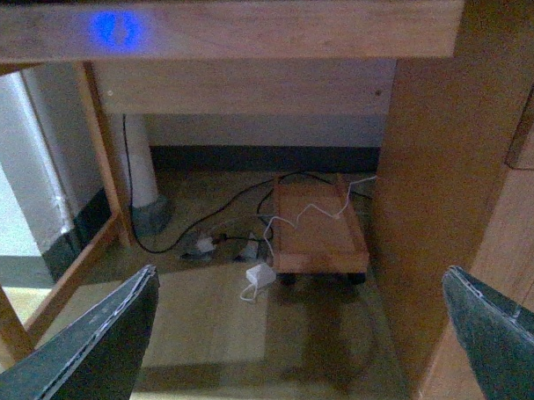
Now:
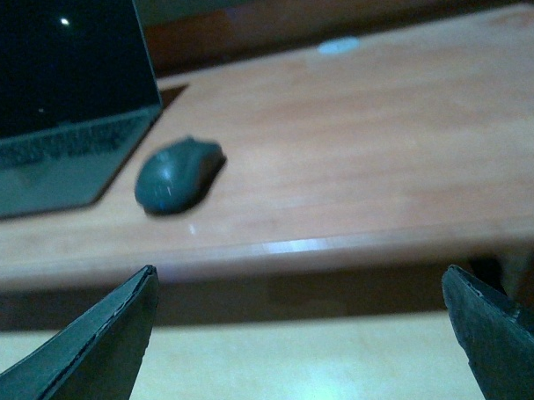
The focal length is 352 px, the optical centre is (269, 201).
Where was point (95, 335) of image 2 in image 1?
on the gripper
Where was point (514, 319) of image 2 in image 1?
on the gripper
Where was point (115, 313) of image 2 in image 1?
on the gripper
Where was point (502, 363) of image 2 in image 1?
on the gripper
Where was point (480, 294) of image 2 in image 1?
on the gripper
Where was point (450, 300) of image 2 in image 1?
on the gripper
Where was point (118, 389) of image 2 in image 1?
on the gripper
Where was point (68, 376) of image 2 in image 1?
on the gripper
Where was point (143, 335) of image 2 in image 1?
on the gripper
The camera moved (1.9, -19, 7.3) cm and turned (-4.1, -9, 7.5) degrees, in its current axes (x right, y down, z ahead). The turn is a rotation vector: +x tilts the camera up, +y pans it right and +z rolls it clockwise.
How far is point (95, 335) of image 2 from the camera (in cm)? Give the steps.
In image 1: it moves with the camera, so can't triangulate
Depth ≈ 7.1 cm
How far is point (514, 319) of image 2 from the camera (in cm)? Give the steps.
In image 1: it moves with the camera, so can't triangulate
Depth ≈ 7.5 cm
